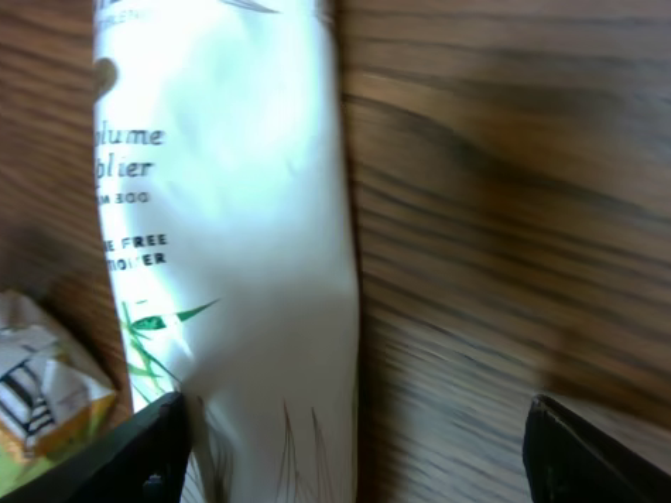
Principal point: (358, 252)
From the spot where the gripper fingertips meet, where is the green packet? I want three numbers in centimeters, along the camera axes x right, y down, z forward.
(-9.9, 0.6, 3.6)
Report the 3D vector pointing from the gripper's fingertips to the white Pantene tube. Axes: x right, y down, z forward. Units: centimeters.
(-2.9, -4.7, 0.3)
